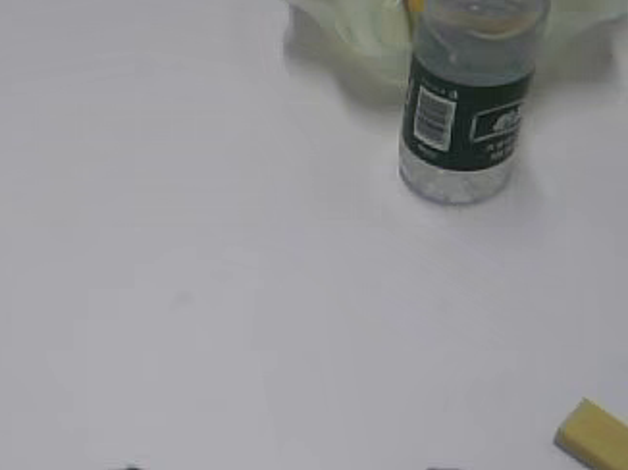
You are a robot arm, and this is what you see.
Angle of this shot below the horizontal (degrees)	46 degrees
